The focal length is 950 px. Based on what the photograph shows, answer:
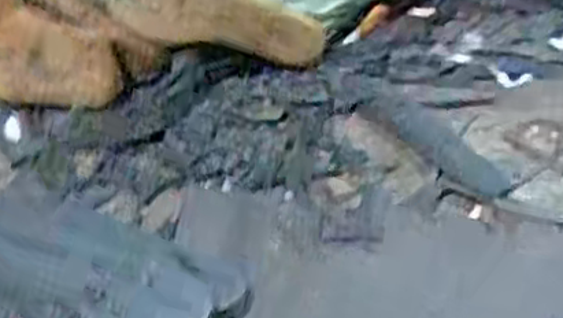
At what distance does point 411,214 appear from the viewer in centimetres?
80.2

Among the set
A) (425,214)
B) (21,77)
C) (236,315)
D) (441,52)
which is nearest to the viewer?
(236,315)

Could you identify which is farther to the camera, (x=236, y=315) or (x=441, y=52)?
(x=441, y=52)

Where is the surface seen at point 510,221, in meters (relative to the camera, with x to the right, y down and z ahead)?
(0.189, 0.052, 0.792)

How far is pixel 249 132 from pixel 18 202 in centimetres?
22.4

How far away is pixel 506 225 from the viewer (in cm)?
78.9

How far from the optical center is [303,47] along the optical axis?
1016mm

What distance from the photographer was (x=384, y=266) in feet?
2.45

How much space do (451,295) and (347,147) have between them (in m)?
0.20

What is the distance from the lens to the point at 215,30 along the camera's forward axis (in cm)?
96.3

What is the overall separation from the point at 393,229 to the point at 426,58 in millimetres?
330

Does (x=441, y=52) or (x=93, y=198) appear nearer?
(x=93, y=198)

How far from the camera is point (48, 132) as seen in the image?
0.91m

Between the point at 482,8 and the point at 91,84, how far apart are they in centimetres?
48.2

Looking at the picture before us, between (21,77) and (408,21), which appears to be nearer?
(21,77)

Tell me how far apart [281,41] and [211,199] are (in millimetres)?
226

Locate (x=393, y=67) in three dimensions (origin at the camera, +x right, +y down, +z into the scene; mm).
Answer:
(122, -99, 1028)

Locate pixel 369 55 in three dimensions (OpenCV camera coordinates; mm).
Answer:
(96, -113, 1034)

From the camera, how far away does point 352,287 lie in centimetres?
73.1

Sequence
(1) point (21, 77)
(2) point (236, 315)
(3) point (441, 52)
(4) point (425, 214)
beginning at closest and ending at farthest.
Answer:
(2) point (236, 315)
(4) point (425, 214)
(1) point (21, 77)
(3) point (441, 52)

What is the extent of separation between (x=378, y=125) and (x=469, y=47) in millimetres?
222

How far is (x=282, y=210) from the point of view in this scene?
83.1cm

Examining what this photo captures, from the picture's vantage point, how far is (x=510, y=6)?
1130 mm
